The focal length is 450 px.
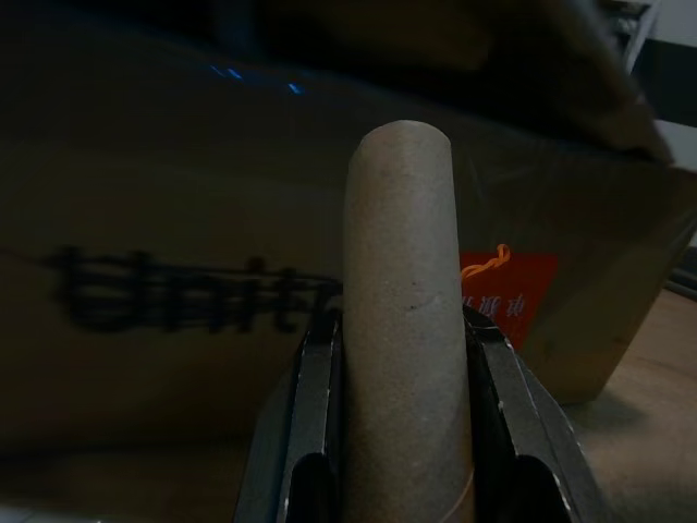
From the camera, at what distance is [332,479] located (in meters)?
0.062

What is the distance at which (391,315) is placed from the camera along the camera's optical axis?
77mm

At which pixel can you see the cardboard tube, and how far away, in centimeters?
[406, 328], 7.6 centimeters

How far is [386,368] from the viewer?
7.4cm

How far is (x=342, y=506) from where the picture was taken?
0.231ft

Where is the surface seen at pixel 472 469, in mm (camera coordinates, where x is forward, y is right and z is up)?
(71, 19, -34)

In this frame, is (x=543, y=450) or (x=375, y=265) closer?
(x=543, y=450)

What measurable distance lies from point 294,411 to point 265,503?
1.3 centimetres

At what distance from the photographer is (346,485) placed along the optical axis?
0.072 m

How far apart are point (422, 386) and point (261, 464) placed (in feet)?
0.089

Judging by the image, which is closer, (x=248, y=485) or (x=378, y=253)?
(x=248, y=485)

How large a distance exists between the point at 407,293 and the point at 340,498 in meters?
0.035

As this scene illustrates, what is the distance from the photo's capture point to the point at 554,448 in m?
0.062

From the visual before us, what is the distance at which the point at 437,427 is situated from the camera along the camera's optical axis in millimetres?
70

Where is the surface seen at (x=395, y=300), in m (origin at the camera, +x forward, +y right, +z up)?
(0.078, 0.007, -0.007)

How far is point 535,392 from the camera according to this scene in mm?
69

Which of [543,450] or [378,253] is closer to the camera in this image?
[543,450]
